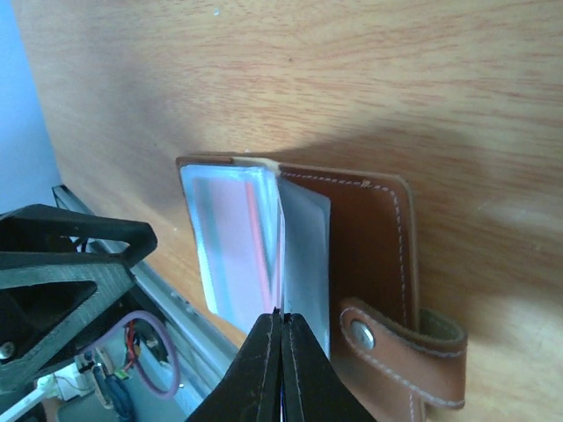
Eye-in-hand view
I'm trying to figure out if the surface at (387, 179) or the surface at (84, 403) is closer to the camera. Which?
The surface at (387, 179)
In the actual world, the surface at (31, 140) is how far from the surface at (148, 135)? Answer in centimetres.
About 43.8 centimeters
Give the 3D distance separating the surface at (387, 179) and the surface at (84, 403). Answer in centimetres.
About 116.0 centimeters
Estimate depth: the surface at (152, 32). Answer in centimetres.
About 19.3 centimeters
